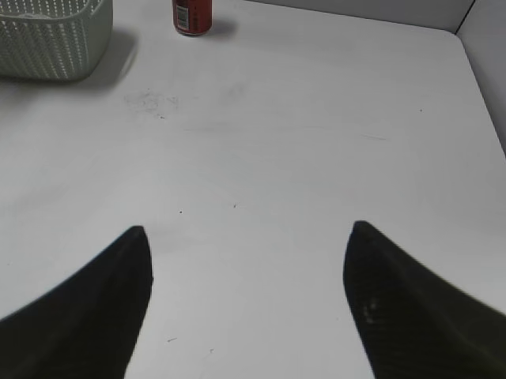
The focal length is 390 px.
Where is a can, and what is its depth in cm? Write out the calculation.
Location: (191, 16)
Edge pixels: (173, 18), (212, 18)
Size in pixels = 212 - 173 = 39 px
True size ≈ 5.3 cm
Depth = focal length × true size / size in pixels = 390 × 5.3 / 39 = 53.0 cm
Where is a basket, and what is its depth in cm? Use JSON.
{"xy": [51, 40], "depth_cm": 40.7}
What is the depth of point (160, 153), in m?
0.41
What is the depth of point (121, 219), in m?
0.36
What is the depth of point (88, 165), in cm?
39.2
